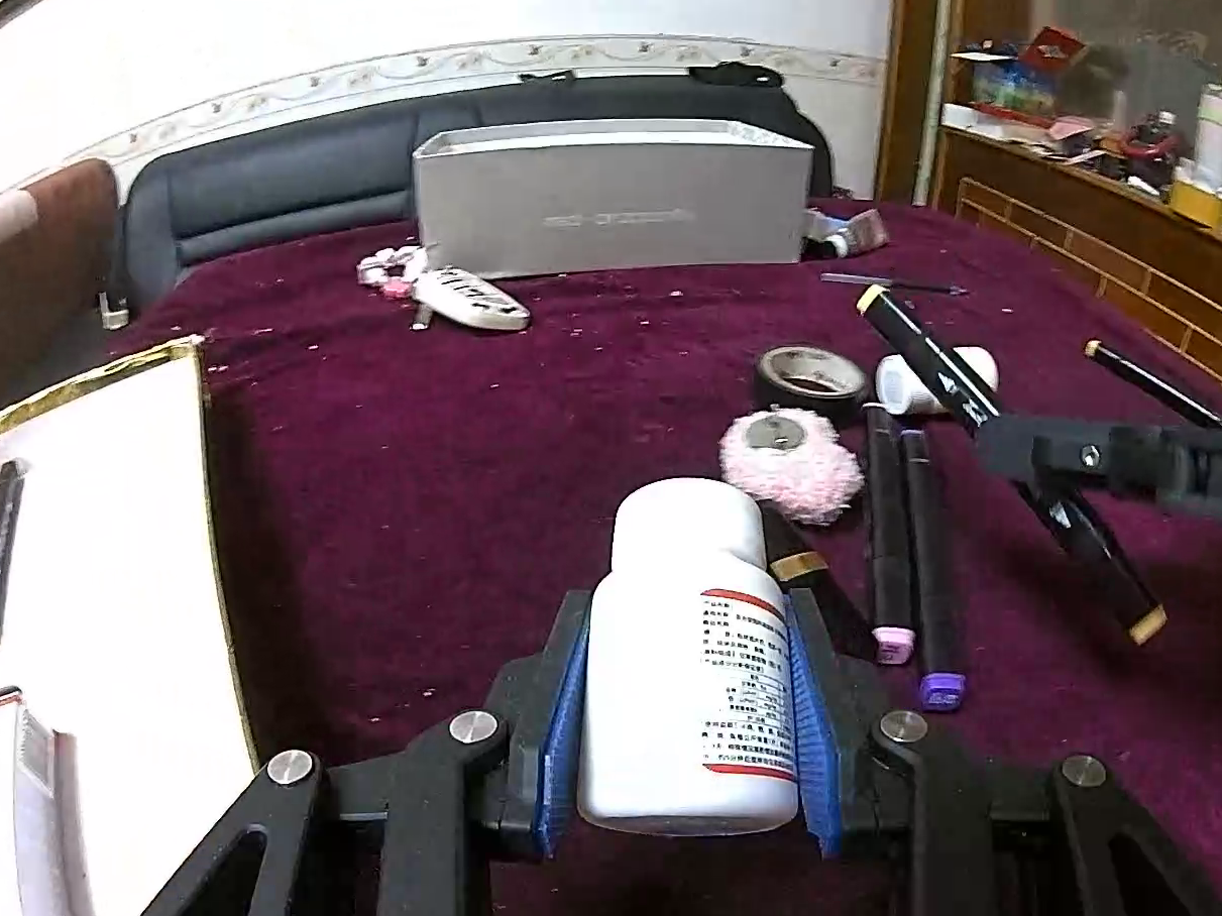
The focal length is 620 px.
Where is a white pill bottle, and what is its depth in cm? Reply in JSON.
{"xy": [687, 693], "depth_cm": 8.3}
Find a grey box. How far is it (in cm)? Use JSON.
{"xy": [536, 197], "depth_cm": 38.9}
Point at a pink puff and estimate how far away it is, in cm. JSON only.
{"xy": [816, 478], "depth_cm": 22.4}
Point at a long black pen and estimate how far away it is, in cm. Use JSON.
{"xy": [883, 469], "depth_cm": 23.2}
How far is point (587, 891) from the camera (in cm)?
12.2
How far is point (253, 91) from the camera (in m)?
1.107
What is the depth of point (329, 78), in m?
1.178
